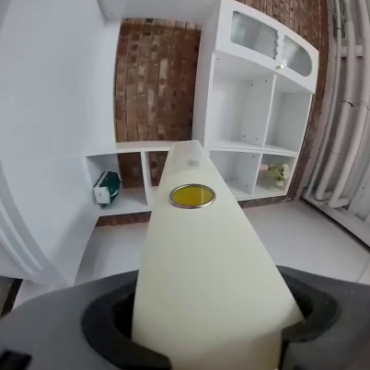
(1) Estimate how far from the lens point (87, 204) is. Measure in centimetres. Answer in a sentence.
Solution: The range from the camera to point (87, 204) is 57.2 cm.
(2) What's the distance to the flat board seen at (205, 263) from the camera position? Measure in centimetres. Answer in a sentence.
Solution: The camera is separated from the flat board seen at (205, 263) by 7.4 cm.
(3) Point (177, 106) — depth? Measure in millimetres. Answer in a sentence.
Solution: Point (177, 106) lies at roughly 849 mm from the camera.
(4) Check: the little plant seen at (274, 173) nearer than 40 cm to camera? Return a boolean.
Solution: False
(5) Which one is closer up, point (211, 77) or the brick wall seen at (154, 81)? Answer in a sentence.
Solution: Measured from the camera, the closer of point (211, 77) and the brick wall seen at (154, 81) is point (211, 77).
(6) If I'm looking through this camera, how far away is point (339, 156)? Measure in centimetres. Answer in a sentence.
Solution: Seen from the camera, point (339, 156) lies at a depth of 87.1 cm.
